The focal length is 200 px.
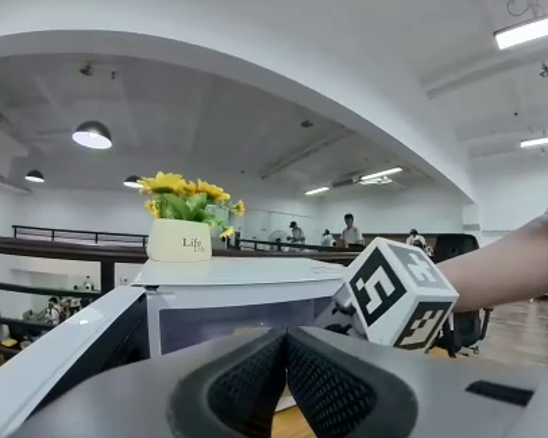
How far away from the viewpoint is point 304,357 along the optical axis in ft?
0.268

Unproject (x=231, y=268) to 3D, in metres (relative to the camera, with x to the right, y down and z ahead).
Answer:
(-0.073, 0.085, 0.340)

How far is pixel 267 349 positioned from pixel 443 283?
0.156m

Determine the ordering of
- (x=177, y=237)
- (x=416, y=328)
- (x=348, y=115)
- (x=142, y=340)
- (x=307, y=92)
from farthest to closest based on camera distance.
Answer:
1. (x=348, y=115)
2. (x=307, y=92)
3. (x=177, y=237)
4. (x=142, y=340)
5. (x=416, y=328)

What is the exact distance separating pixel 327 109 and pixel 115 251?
5.543 ft

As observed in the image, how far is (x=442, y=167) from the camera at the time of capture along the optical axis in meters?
2.385

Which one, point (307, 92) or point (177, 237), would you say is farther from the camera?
point (307, 92)

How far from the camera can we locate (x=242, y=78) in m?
1.230

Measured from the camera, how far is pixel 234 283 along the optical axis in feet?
0.806

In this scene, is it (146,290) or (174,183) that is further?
(174,183)

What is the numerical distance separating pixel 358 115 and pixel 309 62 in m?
0.575

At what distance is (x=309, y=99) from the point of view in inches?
55.02

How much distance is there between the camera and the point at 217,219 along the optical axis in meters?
0.446

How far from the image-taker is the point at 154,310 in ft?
0.652

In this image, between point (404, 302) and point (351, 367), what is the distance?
0.095 meters

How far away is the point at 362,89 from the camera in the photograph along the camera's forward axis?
159.5 centimetres

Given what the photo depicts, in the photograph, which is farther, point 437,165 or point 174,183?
point 437,165

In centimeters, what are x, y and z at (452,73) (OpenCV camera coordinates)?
(245.1, -210.4, 191.9)

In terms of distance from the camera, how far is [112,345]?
10.1 cm

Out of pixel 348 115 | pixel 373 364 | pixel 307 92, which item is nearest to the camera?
pixel 373 364

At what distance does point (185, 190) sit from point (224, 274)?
0.201 meters

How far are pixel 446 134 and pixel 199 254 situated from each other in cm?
406.9

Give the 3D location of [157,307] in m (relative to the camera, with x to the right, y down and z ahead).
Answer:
(-0.132, 0.098, 0.201)
